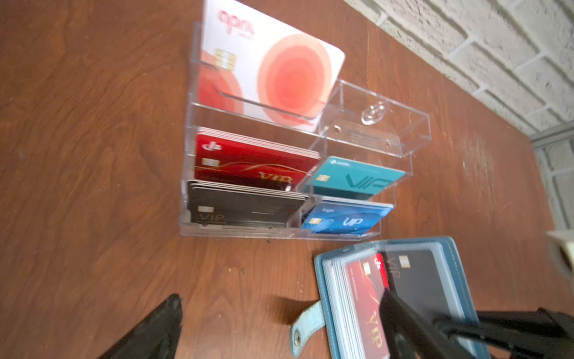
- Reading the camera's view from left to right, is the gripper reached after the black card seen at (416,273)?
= no
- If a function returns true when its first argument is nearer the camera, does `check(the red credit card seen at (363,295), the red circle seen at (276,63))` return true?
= no
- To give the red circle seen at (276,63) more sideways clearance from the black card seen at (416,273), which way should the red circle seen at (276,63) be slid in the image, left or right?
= left
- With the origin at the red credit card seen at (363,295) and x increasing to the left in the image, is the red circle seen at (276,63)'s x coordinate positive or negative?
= positive
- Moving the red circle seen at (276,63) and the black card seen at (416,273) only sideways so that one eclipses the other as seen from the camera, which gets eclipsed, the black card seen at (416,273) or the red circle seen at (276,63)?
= the black card
